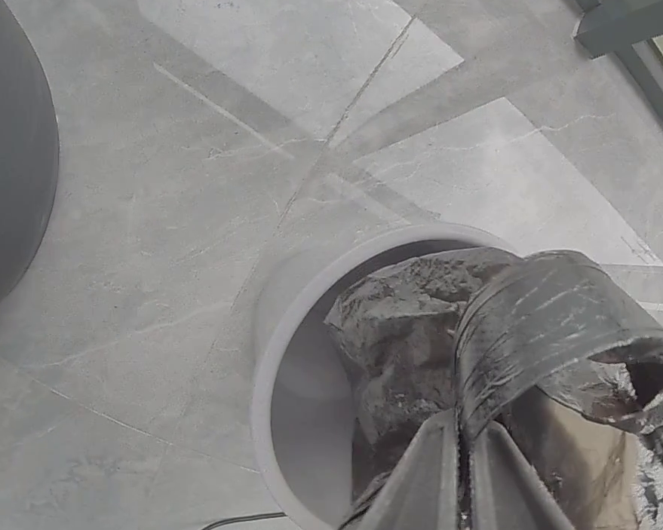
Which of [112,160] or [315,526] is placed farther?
[112,160]

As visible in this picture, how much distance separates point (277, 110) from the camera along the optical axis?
1.411ft

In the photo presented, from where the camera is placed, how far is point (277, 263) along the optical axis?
44.7 cm

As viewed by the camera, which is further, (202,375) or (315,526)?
(202,375)

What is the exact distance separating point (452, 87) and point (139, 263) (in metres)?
0.446

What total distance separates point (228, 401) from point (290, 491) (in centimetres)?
24.7

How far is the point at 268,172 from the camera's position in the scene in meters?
0.436

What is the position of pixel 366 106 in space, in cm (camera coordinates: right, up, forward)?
(3.6, 19.3, 45.9)

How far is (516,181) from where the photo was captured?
0.536 m

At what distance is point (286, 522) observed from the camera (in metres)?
0.473

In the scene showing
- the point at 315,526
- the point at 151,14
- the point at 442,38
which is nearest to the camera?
the point at 315,526

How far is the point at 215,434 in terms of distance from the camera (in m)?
0.441

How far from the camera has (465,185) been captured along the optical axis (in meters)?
0.509

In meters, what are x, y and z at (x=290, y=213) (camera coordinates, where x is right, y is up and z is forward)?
(-0.046, 0.056, 0.446)

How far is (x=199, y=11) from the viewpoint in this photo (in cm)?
39.2

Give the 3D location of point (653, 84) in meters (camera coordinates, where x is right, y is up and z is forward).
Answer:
(0.679, 0.390, 0.593)

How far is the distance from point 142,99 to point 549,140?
58.3cm

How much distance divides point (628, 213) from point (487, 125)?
1.330 feet

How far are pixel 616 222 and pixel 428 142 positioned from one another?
0.452 m

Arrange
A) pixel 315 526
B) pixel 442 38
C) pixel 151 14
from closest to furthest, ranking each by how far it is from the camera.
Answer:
pixel 315 526
pixel 151 14
pixel 442 38

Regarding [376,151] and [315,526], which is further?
[376,151]

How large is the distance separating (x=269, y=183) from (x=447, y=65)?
296mm

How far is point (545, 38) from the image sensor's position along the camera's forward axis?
1.753ft
